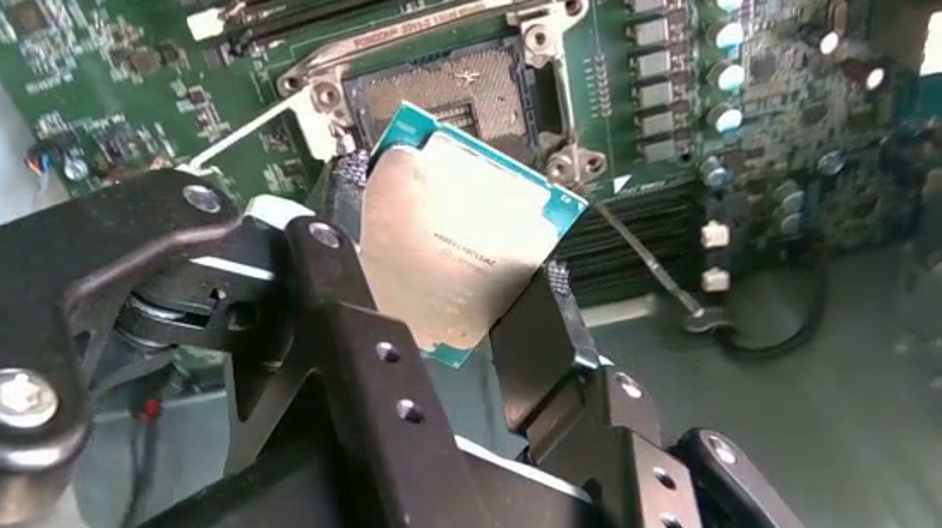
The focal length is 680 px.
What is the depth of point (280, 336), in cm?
10.9
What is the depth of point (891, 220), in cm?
25.3
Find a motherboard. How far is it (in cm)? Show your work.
Pixel: (654, 40)
Edge pixels: (6, 87), (891, 87)
Size in pixels = 891 − 6 = 885 px
True size ≈ 29.9 cm
Distance from the camera = focal length × true size / size in pixels = 680 × 29.9 / 885 = 23.0 cm
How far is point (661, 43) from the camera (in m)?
0.214
